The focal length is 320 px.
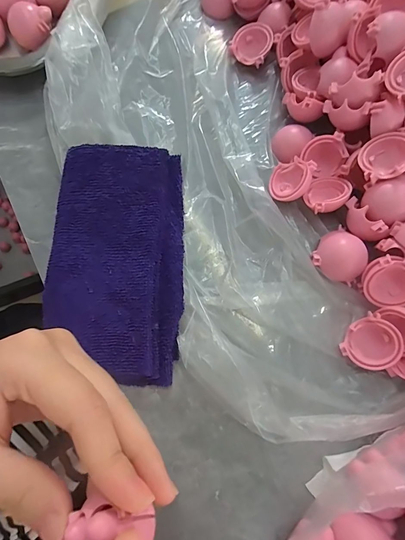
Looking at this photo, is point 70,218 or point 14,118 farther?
point 14,118

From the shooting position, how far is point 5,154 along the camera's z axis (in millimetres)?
234

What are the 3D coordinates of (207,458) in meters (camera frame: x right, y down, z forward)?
(0.003, 0.109, 0.183)

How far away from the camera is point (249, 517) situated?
0.175 meters

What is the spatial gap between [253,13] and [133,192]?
17.6 cm

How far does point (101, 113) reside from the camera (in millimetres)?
216

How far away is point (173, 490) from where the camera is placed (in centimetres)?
13.7

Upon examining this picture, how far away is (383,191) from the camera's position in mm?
187

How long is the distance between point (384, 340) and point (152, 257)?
14.4 cm

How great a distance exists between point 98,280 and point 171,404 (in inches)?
3.41

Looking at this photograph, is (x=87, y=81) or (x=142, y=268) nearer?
(x=142, y=268)

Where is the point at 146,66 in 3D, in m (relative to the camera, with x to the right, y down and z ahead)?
(-0.042, -0.154, 0.241)

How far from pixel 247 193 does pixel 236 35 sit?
0.135m

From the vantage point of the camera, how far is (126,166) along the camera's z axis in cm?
20.4

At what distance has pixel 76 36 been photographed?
221 millimetres

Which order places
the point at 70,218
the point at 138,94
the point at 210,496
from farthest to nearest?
the point at 138,94 → the point at 70,218 → the point at 210,496

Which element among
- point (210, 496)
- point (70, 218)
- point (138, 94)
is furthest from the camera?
point (138, 94)

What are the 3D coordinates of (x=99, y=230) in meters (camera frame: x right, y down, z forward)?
(-0.065, -0.025, 0.202)

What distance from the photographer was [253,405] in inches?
7.04

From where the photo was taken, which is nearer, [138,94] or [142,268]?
[142,268]

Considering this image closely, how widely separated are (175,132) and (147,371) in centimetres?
17.0

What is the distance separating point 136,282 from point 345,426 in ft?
0.452

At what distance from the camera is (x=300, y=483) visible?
0.582 ft
